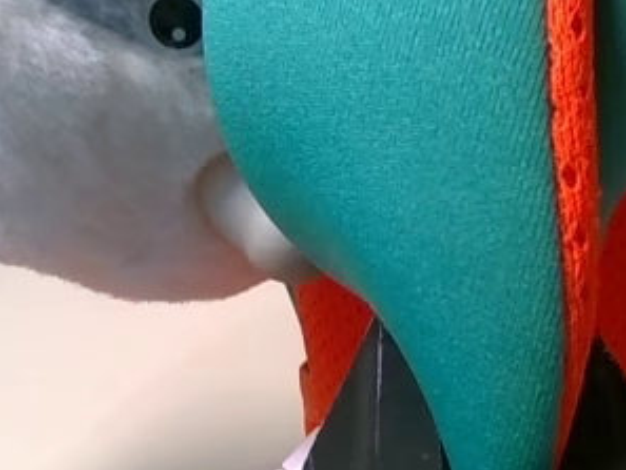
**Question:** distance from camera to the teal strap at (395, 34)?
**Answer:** approx. 7.5 cm

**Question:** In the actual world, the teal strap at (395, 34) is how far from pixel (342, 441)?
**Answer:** approx. 4.2 cm

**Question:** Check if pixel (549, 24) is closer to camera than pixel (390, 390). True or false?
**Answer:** true

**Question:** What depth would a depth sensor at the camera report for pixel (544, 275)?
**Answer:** approx. 7.2 cm

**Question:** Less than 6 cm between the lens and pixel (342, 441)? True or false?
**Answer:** false

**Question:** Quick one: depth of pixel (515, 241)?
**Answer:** approx. 7.2 cm

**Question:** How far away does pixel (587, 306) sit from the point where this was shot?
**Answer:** approx. 7.3 cm

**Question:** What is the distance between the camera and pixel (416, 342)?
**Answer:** approx. 8.0 cm

